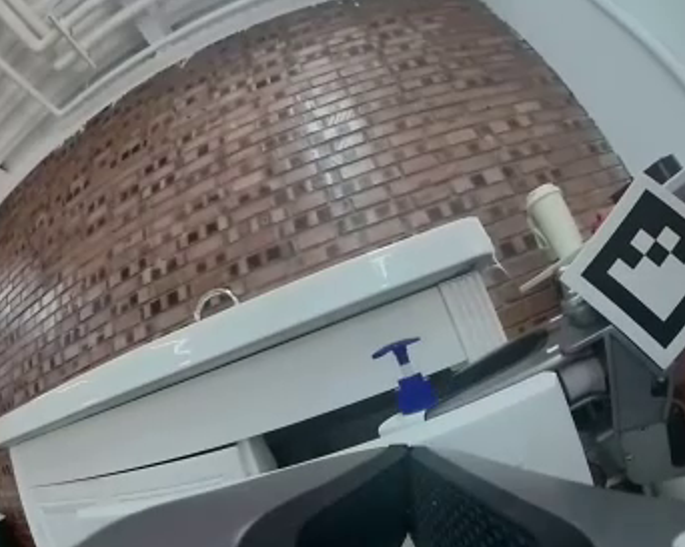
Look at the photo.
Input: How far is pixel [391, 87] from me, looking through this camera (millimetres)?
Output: 1055 millimetres.
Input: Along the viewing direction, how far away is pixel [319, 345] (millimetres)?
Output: Its depth is about 338 millimetres.
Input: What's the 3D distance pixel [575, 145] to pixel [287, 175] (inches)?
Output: 40.2 inches or so.
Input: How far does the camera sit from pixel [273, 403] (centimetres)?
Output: Maybe 32.9 centimetres.
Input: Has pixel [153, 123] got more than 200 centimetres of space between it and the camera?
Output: no
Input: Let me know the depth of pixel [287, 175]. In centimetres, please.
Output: It's 99.3 centimetres away.
